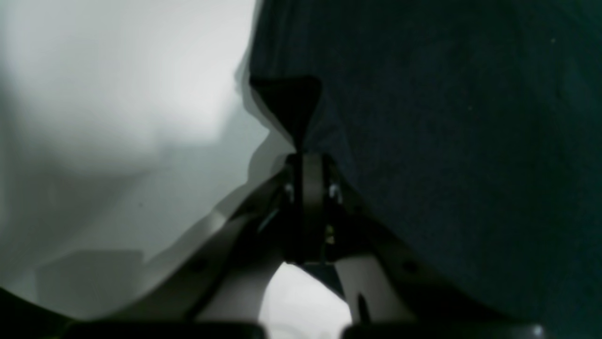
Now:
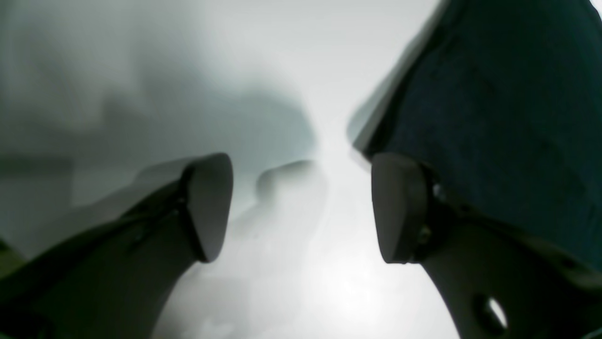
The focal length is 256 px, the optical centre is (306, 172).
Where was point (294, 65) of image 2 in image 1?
[133, 32]
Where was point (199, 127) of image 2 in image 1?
[52, 120]
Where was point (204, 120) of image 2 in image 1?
[56, 112]
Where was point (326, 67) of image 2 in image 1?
[168, 23]
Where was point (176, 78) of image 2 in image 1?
[18, 83]
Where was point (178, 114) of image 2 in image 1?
[29, 115]
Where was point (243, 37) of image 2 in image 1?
[73, 24]
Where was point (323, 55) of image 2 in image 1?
[161, 13]
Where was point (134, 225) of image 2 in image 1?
on the gripper
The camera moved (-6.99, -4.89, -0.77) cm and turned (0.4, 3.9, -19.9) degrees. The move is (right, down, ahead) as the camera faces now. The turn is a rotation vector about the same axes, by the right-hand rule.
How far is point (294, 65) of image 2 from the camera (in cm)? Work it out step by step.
Same point in image 1: (133, 32)
Lens distortion: small
Corrected for the turn = (133, 32) rotated by (-0.4, -3.9, 19.9) degrees = (169, -27)
Disparity in x = 169 - 294 = -125 px
Pixels from centre = 169 - 306 = -137 px
Depth = (focal length * move right - pixels from centre * move ahead) / disparity = (256 * (-6.99) - (-137) * (-0.77)) / (-125) = (-1789.44 - 105.49) / (-125) = -1894.93 / (-125) = 15.2 cm
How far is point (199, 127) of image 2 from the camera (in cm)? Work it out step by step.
Same point in image 1: (52, 120)
Lens distortion: small
Corrected for the turn = (52, 120) rotated by (-0.4, -3.9, 19.9) degrees = (52, 26)
Disparity in x = 52 - 199 = -147 px
Pixels from centre = 52 - 306 = -254 px
Depth = (focal length * move right - pixels from centre * move ahead) / disparity = (256 * (-6.99) - (-254) * (-0.77)) / (-147) = (-1789.44 - 195.58) / (-147) = -1985.02 / (-147) = 13.5 cm
